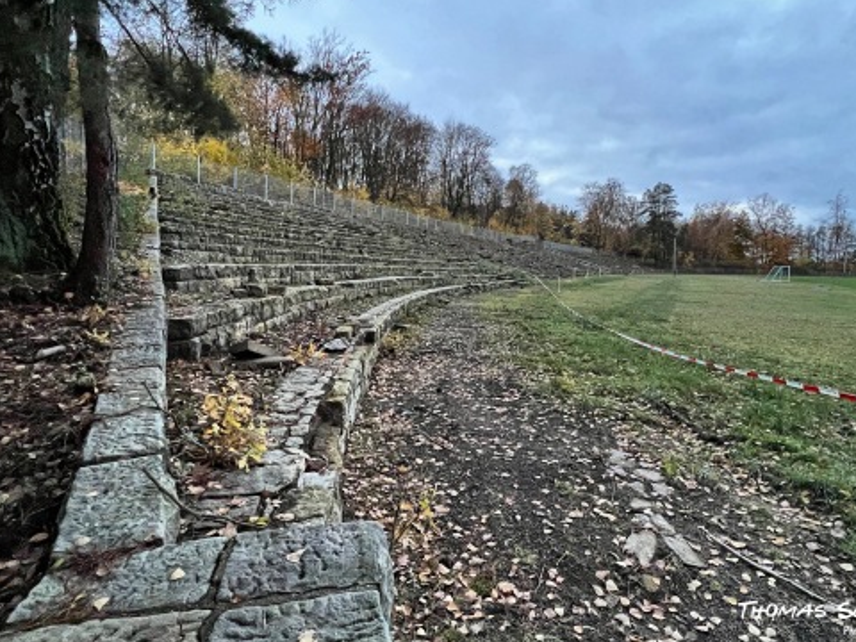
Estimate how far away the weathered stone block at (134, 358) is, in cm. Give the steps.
Edges: (110, 358), (166, 355)
True span ≈ 38.5 cm
Apparent span = √((166 - 110)² + (358 - 355)²) = 56 px
Focal length ≈ 520 px
Distance from the camera = focal length · true span / apparent span = 520 · 38.5 / 56 = 357.5 cm
